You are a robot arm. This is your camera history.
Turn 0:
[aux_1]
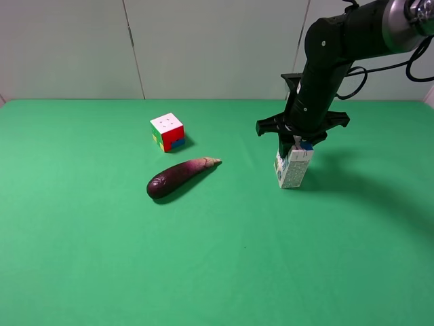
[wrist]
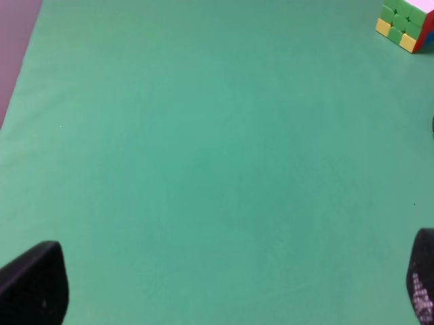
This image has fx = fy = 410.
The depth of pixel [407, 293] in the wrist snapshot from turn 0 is 9 cm.
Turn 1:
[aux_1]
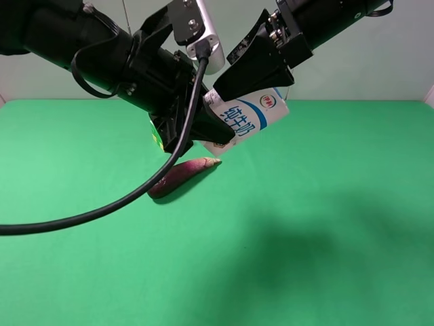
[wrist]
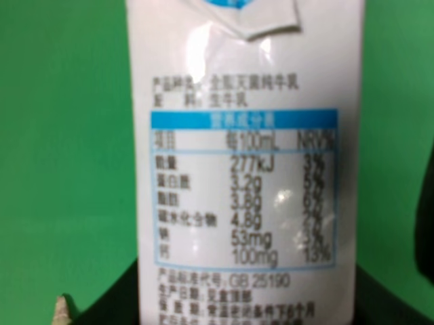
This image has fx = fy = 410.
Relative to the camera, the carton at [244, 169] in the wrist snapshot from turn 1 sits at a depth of 7 cm.
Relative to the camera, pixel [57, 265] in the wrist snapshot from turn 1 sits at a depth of 32 cm.
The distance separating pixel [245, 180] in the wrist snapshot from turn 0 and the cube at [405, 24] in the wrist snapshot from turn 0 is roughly 25 cm.
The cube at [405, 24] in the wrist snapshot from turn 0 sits 45 cm from the camera.
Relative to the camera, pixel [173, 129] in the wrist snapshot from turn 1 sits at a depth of 7 cm.
